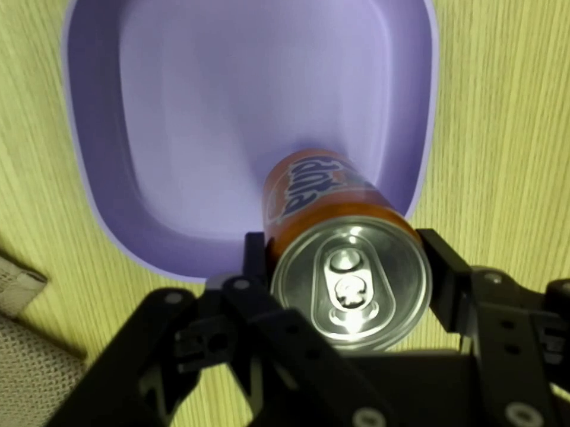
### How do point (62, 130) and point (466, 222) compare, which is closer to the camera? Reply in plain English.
The closer one is point (62, 130).

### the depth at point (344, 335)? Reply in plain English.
About 0.153 m from the camera.

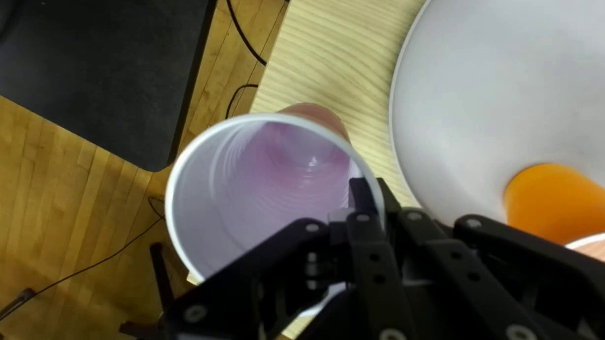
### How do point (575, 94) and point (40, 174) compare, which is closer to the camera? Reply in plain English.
The closer one is point (575, 94).

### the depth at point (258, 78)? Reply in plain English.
About 1.148 m from the camera.

